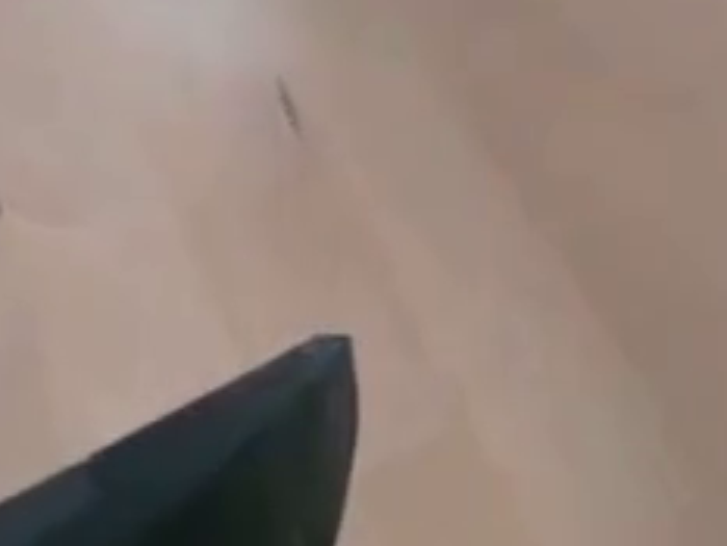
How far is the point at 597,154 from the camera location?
0.319 metres

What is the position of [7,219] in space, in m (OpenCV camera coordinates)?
(-0.096, -0.015, 0.304)

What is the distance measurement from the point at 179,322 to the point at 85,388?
28mm

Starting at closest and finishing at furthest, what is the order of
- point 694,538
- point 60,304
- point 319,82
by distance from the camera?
point 694,538
point 60,304
point 319,82

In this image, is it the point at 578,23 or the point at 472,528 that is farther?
the point at 578,23

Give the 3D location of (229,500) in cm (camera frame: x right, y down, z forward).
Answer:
(-1.0, 1.8, 8.3)

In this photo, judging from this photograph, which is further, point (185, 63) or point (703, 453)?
point (185, 63)

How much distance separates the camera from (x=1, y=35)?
1.136 ft

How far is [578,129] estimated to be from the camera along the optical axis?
0.325 meters

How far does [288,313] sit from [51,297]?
61mm

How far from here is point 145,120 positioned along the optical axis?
0.326 metres

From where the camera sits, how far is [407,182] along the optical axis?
0.312m

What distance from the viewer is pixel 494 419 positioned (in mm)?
266

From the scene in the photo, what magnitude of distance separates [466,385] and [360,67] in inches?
4.85

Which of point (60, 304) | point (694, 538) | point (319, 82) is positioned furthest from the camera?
point (319, 82)

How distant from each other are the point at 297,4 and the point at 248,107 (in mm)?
52

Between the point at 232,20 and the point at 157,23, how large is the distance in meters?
0.024

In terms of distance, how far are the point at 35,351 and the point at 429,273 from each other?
0.103 meters

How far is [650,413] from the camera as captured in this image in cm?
26.5

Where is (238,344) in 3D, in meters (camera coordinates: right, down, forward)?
(-0.031, 0.019, 0.280)

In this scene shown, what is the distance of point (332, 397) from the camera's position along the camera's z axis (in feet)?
0.346

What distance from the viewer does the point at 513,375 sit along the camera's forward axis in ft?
0.896
